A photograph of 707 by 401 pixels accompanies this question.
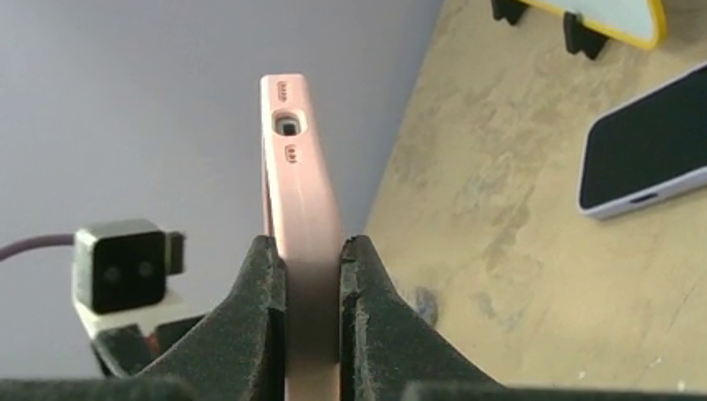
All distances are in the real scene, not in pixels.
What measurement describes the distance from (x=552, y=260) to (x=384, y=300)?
1.344ft

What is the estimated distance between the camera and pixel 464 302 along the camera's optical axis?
57.4 centimetres

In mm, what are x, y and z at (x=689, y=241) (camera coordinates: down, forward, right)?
(22, 394, 180)

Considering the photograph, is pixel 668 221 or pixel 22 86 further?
pixel 22 86

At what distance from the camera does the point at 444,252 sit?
25.01 inches

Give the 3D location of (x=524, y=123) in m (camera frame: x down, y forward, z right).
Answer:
(-0.064, 0.597, 0.139)

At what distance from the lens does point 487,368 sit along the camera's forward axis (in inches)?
20.21

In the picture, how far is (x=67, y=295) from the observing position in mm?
727

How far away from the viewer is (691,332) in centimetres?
37.0

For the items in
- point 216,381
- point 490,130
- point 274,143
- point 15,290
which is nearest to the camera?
point 216,381

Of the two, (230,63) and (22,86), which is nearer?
(22,86)

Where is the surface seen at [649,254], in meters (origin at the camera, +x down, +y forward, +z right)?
(0.030, 0.416, 0.168)

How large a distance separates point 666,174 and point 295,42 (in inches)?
20.59

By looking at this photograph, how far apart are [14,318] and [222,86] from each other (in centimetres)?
32.8

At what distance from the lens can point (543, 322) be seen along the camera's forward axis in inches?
18.78

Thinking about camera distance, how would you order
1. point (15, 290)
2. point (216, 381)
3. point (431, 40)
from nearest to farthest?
1. point (216, 381)
2. point (15, 290)
3. point (431, 40)

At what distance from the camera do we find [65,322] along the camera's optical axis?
2.377ft

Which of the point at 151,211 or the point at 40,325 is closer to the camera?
the point at 40,325

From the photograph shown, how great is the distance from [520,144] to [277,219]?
485 mm

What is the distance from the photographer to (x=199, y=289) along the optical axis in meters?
0.780

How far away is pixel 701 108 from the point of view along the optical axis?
16.02 inches

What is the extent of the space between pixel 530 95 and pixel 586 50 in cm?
7.8

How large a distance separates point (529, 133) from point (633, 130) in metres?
0.136
